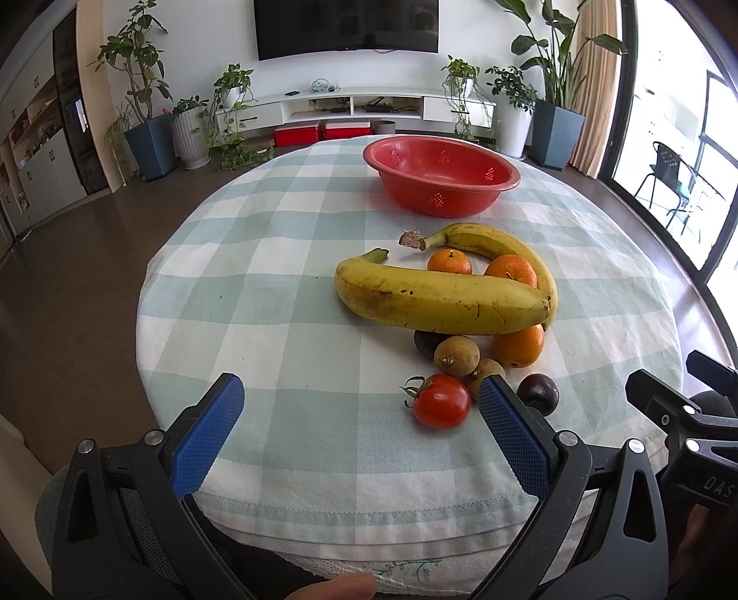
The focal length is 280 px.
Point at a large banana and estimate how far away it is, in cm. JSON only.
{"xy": [426, 301], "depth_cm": 15.8}
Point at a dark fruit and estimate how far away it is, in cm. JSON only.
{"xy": [536, 390], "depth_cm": 14.3}
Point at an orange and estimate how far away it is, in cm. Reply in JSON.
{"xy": [508, 265], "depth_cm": 17.1}
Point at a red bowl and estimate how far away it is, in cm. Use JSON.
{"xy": [408, 163], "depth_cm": 37.9}
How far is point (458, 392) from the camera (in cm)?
14.3
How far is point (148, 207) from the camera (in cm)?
152.0
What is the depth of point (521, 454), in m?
0.07
